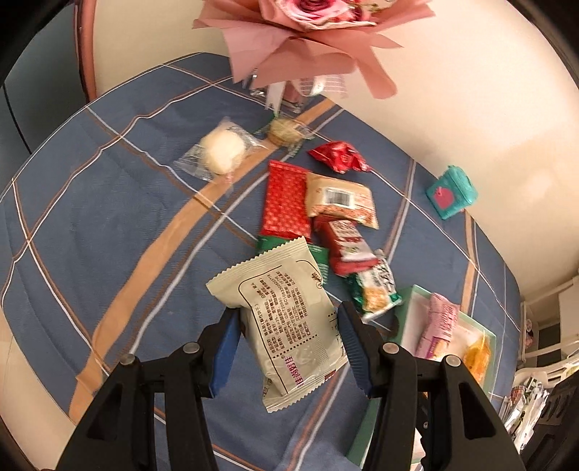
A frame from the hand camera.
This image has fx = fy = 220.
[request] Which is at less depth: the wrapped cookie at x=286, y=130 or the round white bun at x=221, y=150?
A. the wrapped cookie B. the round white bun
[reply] B. the round white bun
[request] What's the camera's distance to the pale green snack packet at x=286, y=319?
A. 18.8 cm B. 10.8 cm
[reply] B. 10.8 cm
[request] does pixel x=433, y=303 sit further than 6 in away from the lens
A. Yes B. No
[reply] A. Yes
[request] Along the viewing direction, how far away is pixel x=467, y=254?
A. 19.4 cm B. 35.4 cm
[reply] B. 35.4 cm
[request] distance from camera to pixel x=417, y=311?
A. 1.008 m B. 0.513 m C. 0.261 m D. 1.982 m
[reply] C. 0.261 m
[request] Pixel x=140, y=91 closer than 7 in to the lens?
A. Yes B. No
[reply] B. No
